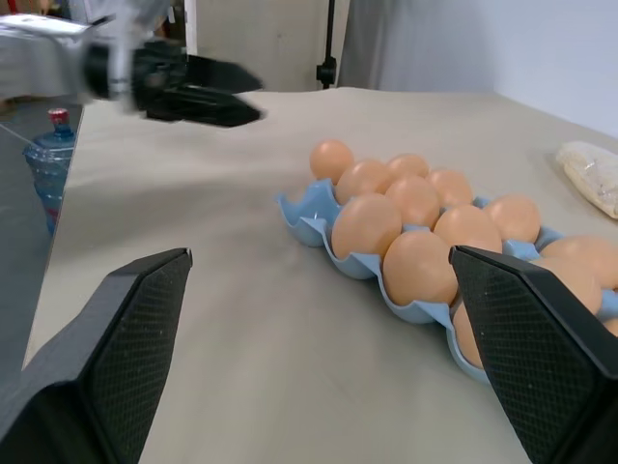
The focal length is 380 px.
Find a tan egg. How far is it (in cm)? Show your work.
Pixel: (417, 271)
Edges: (418, 230), (420, 300)
Size in the image = sqrt((420 - 418)**2 + (300 - 230)**2) = 70 px
True size ~ 4.0 cm
Depth = focal length * true size / size in the image = 380 * 4.0 / 70 = 21.7 cm
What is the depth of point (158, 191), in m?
0.333
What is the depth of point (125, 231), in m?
0.280
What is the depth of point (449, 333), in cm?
19.9
